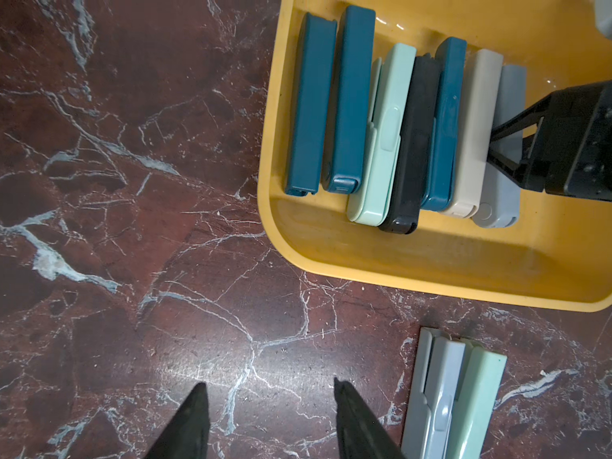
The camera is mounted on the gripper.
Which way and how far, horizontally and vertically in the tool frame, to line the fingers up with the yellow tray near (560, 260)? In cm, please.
31.0 right, 6.1 down
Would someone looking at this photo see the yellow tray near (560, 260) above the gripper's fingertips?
yes
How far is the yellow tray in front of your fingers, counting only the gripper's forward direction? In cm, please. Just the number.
18.6
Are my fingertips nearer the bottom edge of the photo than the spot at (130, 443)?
no
